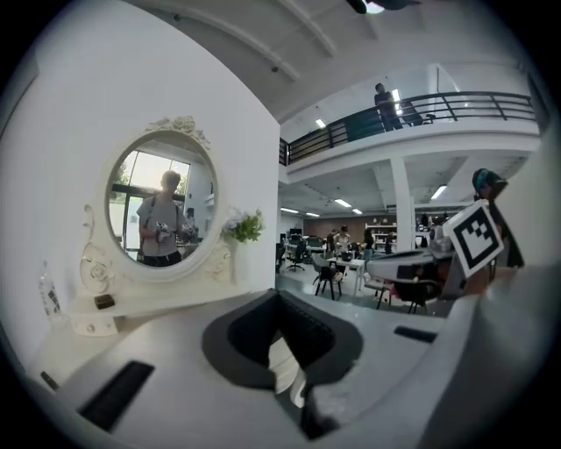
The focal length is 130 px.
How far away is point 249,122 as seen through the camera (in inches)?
28.66

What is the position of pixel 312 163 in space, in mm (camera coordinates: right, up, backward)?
(757, 1382, -2759)

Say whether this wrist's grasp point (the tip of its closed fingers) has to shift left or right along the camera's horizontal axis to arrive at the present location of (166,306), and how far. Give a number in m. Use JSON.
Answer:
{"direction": "left", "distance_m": 0.381}

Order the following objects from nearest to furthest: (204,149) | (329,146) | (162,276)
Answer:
1. (162,276)
2. (204,149)
3. (329,146)

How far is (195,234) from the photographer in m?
0.538

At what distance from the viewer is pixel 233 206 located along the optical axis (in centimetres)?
65.0

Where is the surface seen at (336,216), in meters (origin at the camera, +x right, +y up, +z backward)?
(2.382, 0.372, -5.223)

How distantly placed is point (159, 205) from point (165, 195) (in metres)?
0.047

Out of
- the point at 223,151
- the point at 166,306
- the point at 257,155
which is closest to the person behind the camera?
the point at 166,306

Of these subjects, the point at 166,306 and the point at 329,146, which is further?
the point at 329,146

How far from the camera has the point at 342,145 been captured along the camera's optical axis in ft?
7.366

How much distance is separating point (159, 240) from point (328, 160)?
9.772 ft

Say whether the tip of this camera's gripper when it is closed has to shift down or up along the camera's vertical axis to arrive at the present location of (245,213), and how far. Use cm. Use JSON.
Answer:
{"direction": "up", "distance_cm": 10.6}

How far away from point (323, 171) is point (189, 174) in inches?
105.93

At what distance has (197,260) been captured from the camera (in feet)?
1.654

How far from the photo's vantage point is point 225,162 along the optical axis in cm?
60.8

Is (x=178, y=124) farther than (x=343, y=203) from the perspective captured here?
No

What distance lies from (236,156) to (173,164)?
1.062ft

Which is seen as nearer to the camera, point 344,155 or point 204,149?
point 204,149

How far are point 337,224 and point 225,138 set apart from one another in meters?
5.378

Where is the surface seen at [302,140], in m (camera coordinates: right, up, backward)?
(0.647, 2.265, -3.167)

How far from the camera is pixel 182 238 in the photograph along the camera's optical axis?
0.496m

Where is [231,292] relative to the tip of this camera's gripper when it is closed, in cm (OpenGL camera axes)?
(-20.9, -23.6, -40.5)

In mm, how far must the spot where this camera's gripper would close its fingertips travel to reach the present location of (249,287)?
556

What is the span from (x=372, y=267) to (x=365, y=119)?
3.399 meters

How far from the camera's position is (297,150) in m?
3.294

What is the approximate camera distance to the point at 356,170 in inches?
91.55
